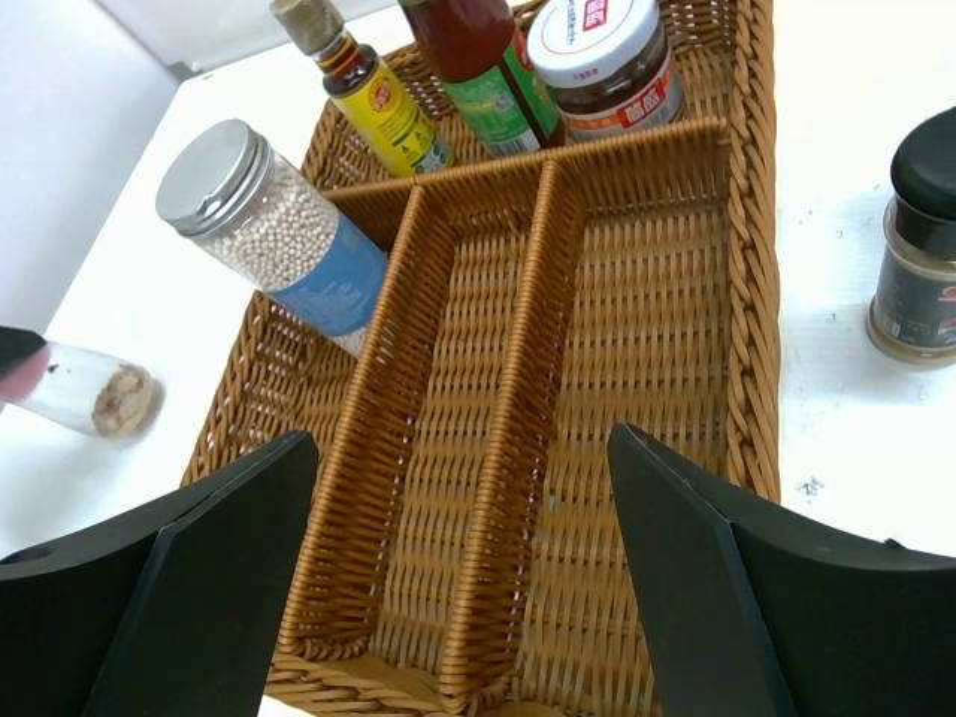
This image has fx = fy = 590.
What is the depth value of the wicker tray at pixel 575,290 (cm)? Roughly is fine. Looks like 32 cm.
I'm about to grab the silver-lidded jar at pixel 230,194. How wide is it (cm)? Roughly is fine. The silver-lidded jar at pixel 230,194: about 5 cm.
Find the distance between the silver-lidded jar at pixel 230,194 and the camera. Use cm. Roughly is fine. 25 cm, roughly.
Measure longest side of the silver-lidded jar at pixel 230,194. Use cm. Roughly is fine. About 11 cm.
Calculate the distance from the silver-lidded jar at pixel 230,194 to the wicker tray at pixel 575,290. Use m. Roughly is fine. About 0.18 m.
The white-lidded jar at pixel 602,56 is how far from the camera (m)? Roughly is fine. About 0.25 m.
